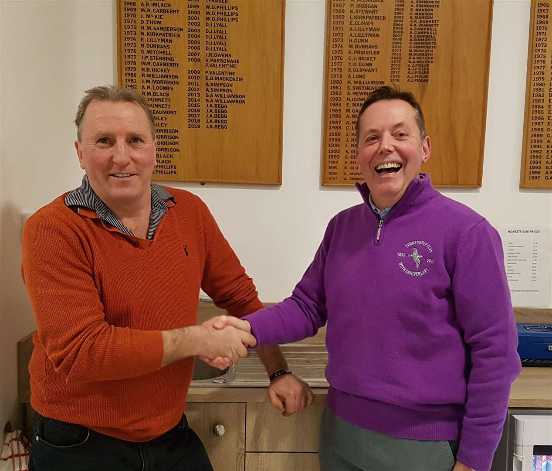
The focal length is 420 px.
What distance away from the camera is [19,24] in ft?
4.51

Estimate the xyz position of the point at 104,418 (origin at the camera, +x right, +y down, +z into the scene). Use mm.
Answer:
(-431, 457, 1052)

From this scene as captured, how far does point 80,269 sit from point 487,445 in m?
1.04

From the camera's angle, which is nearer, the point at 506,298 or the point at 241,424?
the point at 506,298

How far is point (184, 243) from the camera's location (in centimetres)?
122

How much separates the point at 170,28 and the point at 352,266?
4.33ft

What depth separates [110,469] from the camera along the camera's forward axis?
1.08 meters

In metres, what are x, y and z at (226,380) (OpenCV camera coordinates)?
(-0.16, 0.48, 1.38)

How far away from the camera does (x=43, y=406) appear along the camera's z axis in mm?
1080

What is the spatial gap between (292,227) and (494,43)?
3.89ft

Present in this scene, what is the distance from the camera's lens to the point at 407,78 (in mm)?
1799

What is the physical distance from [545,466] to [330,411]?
732 millimetres

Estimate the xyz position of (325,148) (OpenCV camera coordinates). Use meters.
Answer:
(0.22, -0.38, 1.82)

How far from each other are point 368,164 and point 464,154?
94 cm

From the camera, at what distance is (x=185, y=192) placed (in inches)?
52.9

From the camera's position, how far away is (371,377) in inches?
40.9

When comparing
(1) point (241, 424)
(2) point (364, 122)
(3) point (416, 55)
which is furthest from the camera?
(3) point (416, 55)

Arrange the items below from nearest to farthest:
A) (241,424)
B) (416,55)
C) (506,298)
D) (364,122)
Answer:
(506,298) → (364,122) → (241,424) → (416,55)

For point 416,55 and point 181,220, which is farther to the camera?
point 416,55

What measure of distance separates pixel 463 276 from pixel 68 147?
1.61m

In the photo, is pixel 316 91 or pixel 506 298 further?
pixel 316 91

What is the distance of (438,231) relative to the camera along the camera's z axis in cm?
101

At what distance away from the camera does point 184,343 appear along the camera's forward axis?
1.06m
